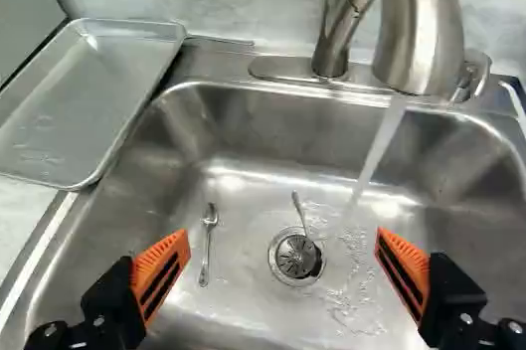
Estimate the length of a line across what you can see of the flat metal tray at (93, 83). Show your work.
True size ≈ 32.2 cm
Endpoints: (12, 176), (148, 21)
Apparent size = √((148 - 12)² + (176 - 21)²) = 206 px
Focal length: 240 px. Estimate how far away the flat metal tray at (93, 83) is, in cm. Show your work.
Depth = focal length × true size / apparent size = 240 × 32.2 / 206 = 37.5 cm
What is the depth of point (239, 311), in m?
0.43
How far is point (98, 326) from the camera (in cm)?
10.1
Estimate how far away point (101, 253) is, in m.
0.32
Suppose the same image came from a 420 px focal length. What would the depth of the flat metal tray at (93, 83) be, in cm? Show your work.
Depth = focal length × true size / apparent size = 420 × 32.2 / 206 = 65.7 cm
